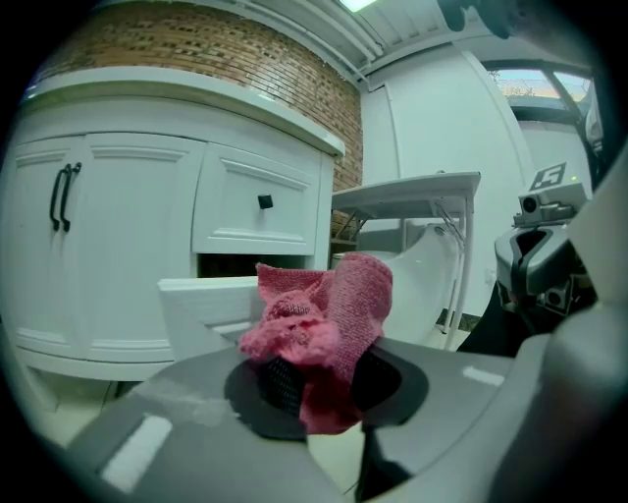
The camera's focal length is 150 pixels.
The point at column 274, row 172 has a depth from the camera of 31 cm.
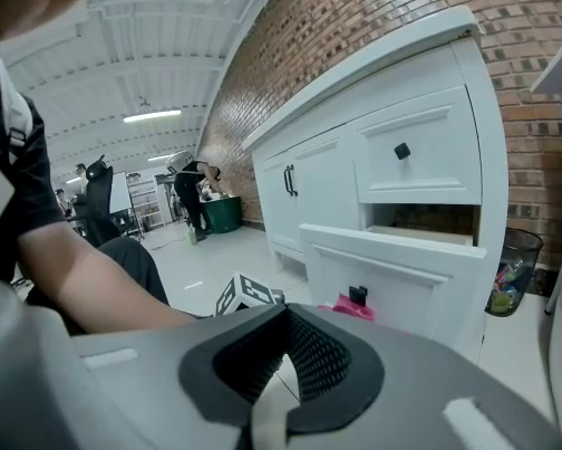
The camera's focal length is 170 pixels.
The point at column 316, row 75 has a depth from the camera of 91 cm.
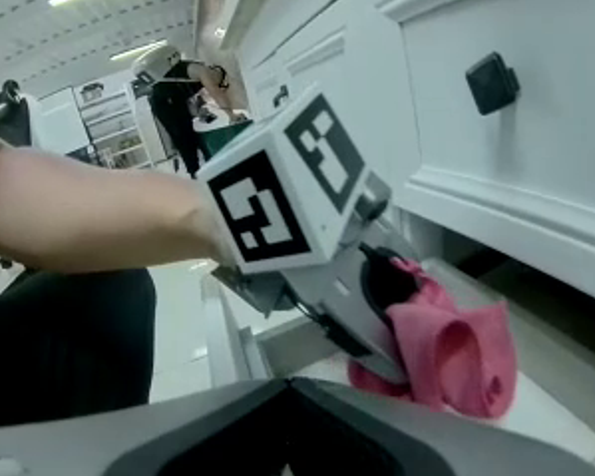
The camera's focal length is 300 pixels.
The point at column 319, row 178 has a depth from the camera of 14 cm.
